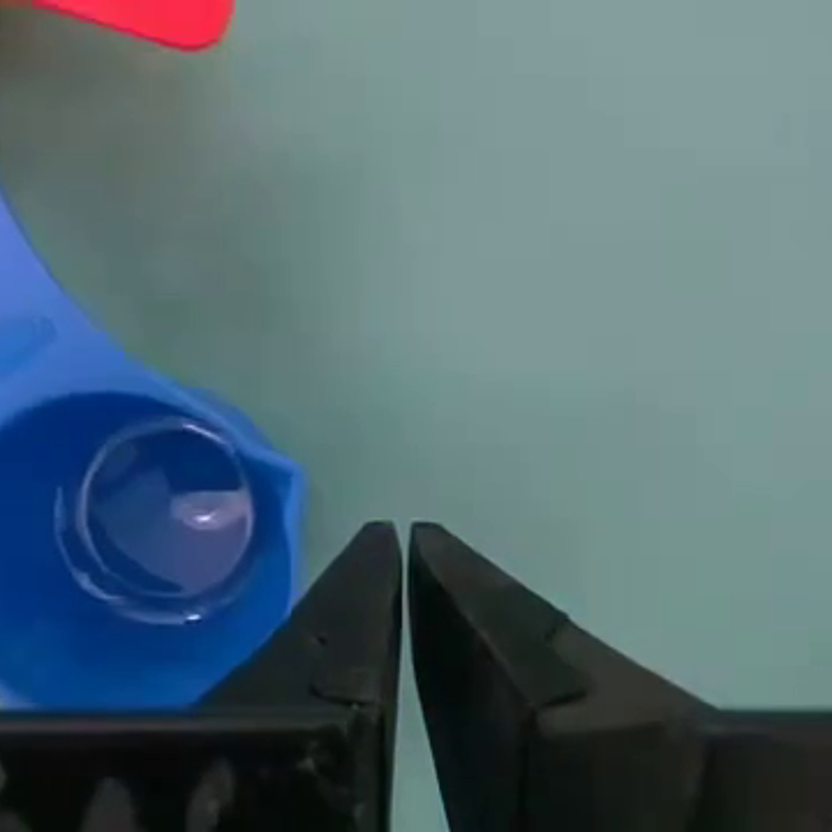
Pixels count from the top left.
Input: Could you tell me how far to the left or right the blue cup @ (114, 495) is from the fingers?
Output: Left by 64 mm.
Input: depth from camera for the blue cup @ (114, 495)
Output: 183 mm.
